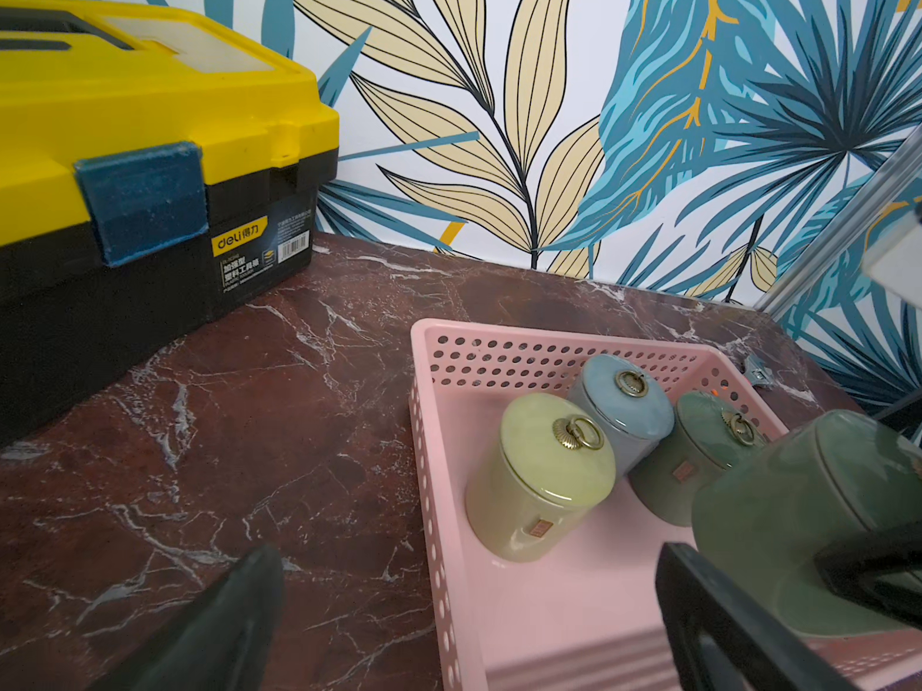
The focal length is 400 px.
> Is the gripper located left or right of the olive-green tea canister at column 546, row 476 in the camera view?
left
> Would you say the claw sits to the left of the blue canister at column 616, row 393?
yep
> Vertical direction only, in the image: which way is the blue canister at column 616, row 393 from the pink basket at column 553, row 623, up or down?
up
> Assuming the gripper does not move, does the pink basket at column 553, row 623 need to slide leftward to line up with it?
yep
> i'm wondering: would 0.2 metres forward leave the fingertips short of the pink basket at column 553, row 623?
nope
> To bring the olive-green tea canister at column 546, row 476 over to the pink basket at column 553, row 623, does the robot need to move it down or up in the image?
down
